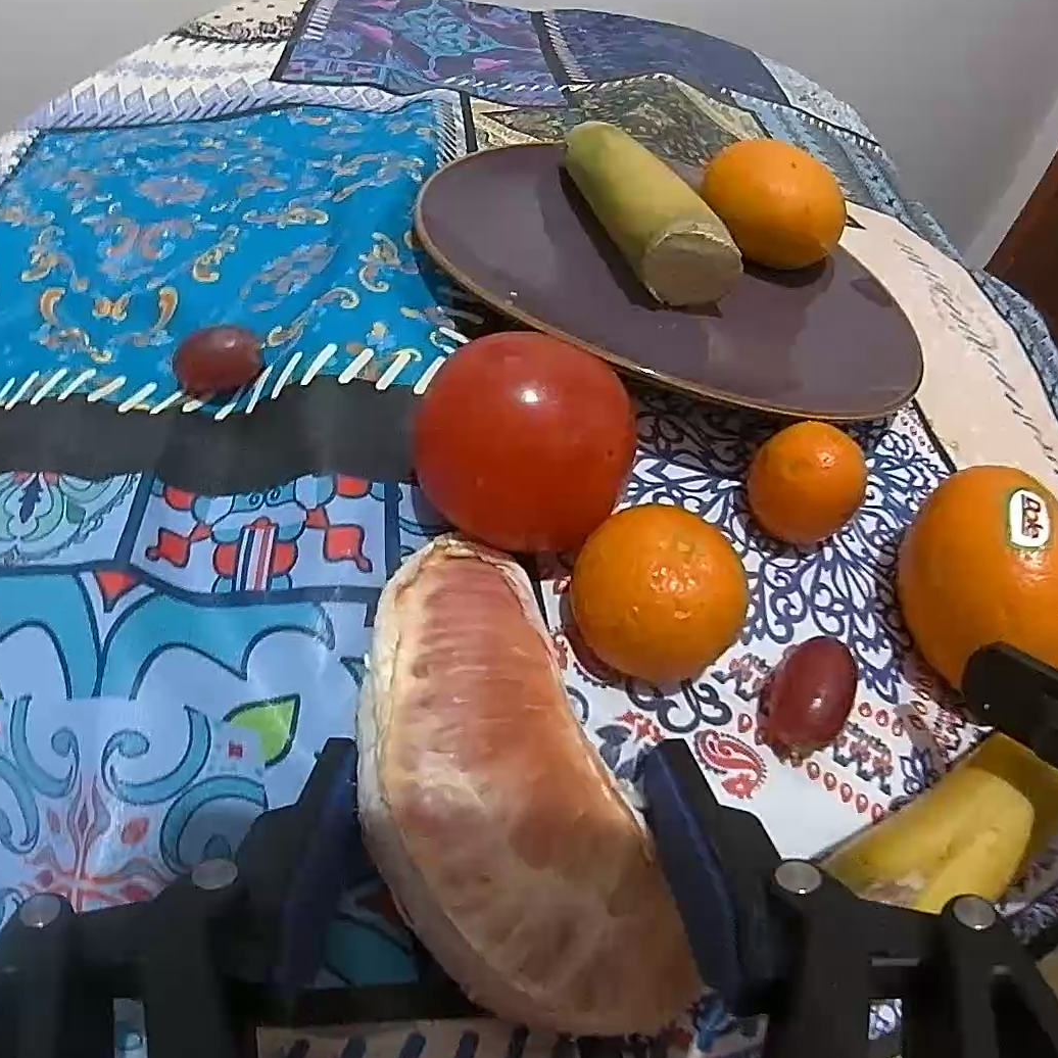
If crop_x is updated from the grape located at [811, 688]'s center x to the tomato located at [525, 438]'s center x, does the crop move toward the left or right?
left
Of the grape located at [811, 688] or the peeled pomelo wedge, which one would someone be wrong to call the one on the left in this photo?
the grape
